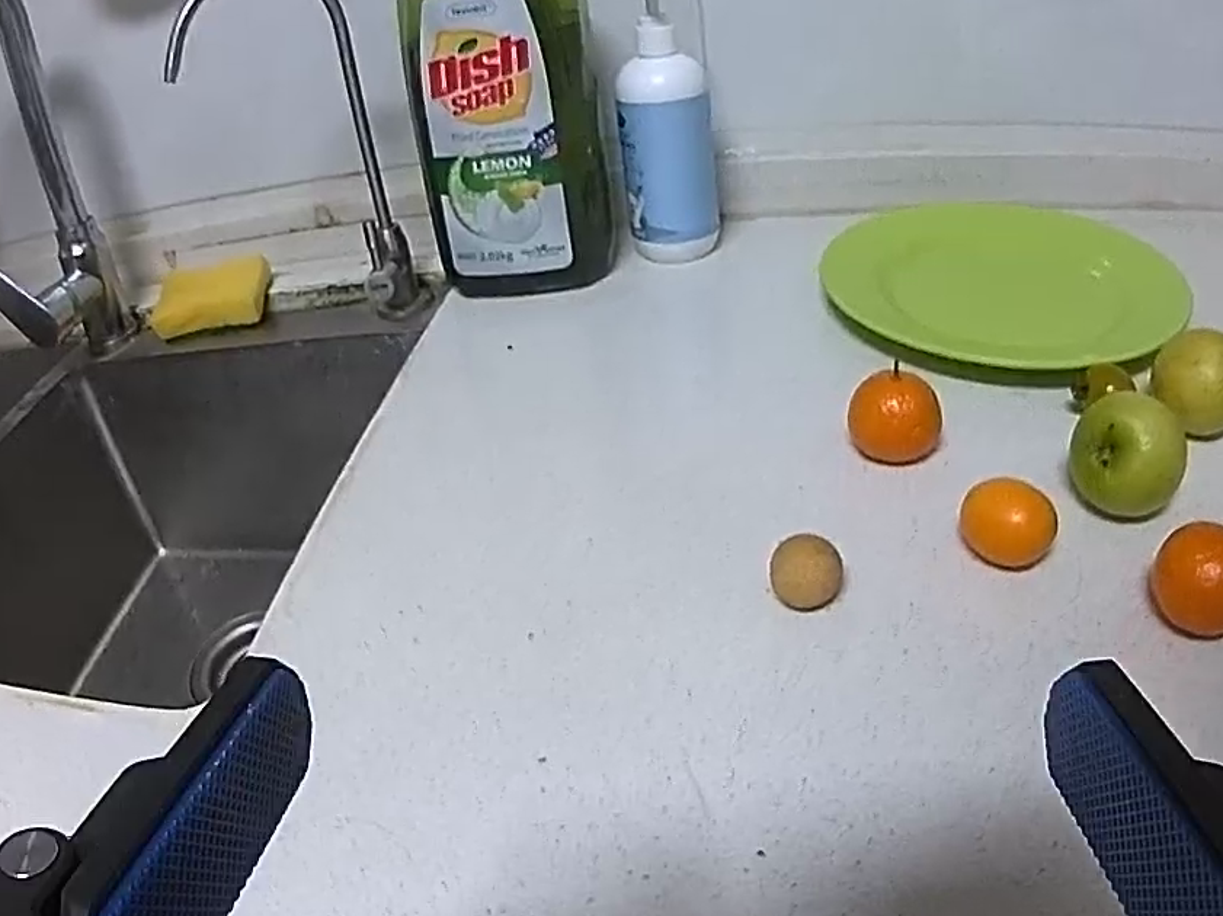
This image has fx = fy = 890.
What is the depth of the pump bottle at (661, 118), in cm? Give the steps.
Actual size ≈ 5.8 cm
Endpoints: (617, 124), (709, 112)
Apparent size = √((709 - 617)² + (124 - 112)²) = 93 px
Depth = focal length · actual size / apparent size = 890 · 5.8 / 93 = 55.5 cm
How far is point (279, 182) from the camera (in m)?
0.659
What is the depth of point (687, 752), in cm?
26.8
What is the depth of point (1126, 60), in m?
0.574
